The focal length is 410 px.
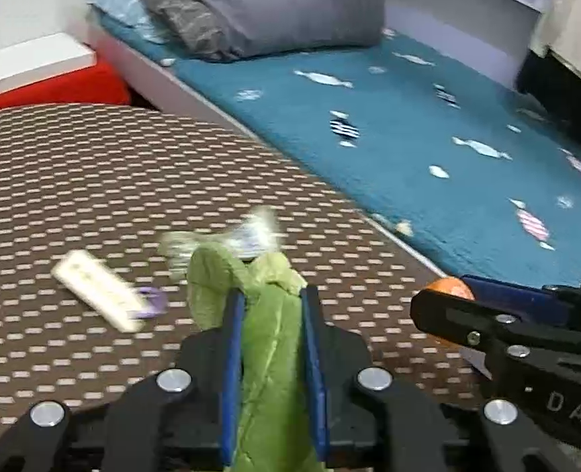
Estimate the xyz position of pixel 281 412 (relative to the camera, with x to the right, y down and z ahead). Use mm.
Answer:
(-2, 41, 90)

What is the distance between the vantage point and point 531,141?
3.797ft

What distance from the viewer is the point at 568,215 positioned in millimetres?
879

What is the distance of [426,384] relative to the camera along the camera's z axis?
21.3cm

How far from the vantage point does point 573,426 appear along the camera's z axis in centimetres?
8.3

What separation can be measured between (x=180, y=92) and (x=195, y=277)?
104.0 cm

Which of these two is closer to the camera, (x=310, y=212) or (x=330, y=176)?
(x=310, y=212)

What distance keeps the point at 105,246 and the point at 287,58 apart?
1155 millimetres

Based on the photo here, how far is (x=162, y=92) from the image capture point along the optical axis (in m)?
1.131

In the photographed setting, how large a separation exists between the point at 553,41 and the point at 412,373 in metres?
1.199

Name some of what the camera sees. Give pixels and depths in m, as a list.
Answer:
- limp green leaf (266, 391): 0.092 m
- paper tag (97, 289): 0.208 m

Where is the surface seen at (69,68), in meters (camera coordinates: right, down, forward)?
(-0.701, -0.520, 1.100)

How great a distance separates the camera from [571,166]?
1090 millimetres

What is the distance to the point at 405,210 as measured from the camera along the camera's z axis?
0.776m

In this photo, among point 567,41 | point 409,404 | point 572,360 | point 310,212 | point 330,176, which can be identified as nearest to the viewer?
point 409,404

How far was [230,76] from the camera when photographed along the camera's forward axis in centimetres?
106.6

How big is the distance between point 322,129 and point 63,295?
812 mm

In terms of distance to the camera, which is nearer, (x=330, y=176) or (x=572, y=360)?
(x=572, y=360)
